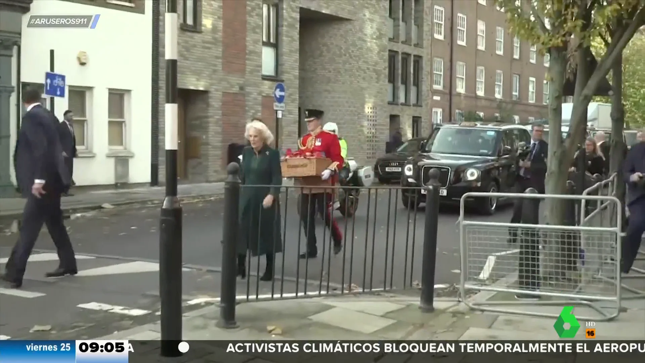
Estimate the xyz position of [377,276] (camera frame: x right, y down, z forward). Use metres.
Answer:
(0.60, 1.04, 8.38)

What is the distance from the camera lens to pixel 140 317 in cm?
657

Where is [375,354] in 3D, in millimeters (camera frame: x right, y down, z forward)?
(370, 1204, 5355)

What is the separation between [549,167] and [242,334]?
3.84 m

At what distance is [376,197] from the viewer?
7.65 m

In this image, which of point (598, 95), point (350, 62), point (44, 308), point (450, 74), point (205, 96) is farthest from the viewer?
point (450, 74)

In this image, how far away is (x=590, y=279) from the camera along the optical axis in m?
6.77

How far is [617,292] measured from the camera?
6.61 meters

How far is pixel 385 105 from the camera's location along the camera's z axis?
3453cm

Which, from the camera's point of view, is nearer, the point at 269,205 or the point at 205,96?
the point at 269,205

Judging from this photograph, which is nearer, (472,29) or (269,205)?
(269,205)

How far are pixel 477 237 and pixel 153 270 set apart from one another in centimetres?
384

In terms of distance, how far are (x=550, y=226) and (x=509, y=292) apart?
80 cm

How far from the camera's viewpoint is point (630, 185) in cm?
852

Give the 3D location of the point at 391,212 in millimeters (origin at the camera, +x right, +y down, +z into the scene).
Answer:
(791, 358, 8875)

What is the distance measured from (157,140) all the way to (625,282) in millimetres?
15887

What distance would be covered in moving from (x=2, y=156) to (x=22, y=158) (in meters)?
10.5

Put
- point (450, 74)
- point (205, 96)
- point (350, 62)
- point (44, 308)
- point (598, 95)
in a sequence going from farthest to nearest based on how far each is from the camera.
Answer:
point (450, 74) → point (350, 62) → point (205, 96) → point (598, 95) → point (44, 308)

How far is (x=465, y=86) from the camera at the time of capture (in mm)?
43875

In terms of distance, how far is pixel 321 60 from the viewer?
3222cm

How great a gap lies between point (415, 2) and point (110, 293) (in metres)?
32.2

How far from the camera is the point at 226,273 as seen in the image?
5.95 m

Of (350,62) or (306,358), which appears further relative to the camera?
(350,62)
